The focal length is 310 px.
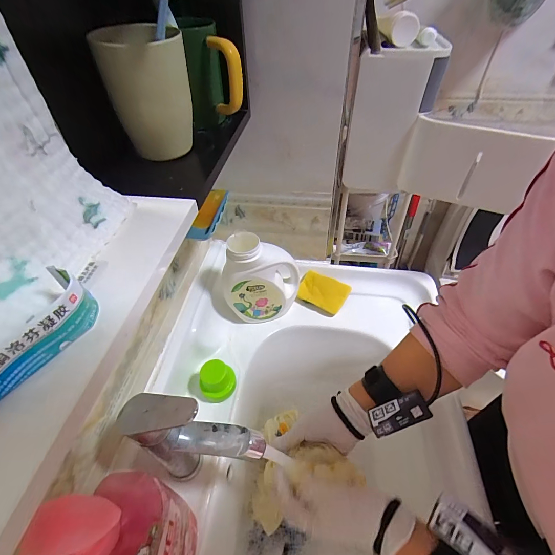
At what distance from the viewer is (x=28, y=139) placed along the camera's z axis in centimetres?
20.9

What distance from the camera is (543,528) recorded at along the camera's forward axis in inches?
11.06

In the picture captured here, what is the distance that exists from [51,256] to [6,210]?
0.04 meters

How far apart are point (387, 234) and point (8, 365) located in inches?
44.52

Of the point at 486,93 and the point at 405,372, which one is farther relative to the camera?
the point at 486,93

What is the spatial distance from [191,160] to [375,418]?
0.38 m

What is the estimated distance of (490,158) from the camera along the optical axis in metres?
0.46

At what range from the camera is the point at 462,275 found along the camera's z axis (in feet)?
1.24

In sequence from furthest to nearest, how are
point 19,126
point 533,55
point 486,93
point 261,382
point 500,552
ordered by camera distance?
point 486,93 → point 533,55 → point 261,382 → point 500,552 → point 19,126

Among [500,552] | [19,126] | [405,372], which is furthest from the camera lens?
[405,372]

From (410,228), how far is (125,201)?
1272 millimetres

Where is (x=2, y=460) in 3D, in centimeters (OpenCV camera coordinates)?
(-12.8, 8.5, 14.5)

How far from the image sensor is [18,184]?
196 mm

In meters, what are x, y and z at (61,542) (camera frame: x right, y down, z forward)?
(-0.131, 0.161, 0.188)

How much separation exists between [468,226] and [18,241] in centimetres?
112.9

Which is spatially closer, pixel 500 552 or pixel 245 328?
pixel 500 552

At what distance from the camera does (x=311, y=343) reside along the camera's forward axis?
63.0 centimetres

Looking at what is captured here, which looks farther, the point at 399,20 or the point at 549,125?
the point at 549,125

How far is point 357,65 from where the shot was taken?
420mm

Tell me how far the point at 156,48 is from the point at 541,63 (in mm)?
1120

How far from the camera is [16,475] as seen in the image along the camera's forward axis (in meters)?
0.14

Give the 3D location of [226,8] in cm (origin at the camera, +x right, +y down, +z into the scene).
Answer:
(-4.9, -25.8, 29.8)

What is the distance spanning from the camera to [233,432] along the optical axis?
361mm
